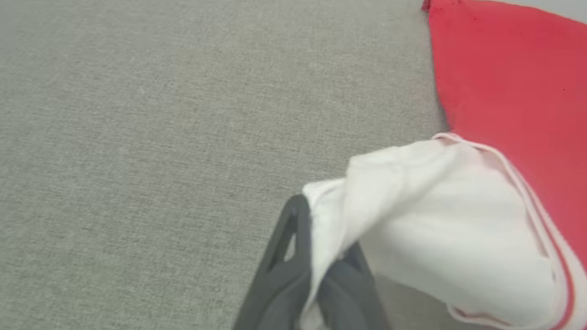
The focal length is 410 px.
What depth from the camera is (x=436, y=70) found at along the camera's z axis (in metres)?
0.32

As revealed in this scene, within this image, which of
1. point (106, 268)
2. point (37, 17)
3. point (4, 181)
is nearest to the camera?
point (106, 268)

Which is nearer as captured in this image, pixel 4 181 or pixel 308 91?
pixel 4 181

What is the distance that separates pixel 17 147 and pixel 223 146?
0.391ft

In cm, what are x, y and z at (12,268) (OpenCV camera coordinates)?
(-13.6, 5.0, 20.5)

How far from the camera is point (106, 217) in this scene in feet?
0.73

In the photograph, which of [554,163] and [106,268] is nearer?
[106,268]

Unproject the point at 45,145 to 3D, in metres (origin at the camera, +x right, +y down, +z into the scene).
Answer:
(-0.147, -0.011, 0.254)

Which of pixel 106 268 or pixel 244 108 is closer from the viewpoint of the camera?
pixel 106 268

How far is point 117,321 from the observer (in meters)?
0.19

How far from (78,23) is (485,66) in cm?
34.0

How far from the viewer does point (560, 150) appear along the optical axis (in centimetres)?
27.0

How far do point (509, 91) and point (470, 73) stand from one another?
3.4 cm

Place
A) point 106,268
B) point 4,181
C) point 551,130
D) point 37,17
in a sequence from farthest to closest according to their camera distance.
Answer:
point 37,17
point 551,130
point 4,181
point 106,268

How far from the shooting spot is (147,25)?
34.7 centimetres

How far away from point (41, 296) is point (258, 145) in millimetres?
135

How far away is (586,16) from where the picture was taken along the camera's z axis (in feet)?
1.88

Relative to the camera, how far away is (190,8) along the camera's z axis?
36.9cm

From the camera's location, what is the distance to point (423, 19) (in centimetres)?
38.7

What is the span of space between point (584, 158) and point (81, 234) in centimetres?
31.9

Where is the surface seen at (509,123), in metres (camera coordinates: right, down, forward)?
(0.158, -0.031, 0.285)

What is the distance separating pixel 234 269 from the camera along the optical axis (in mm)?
206

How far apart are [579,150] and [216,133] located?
9.95 inches
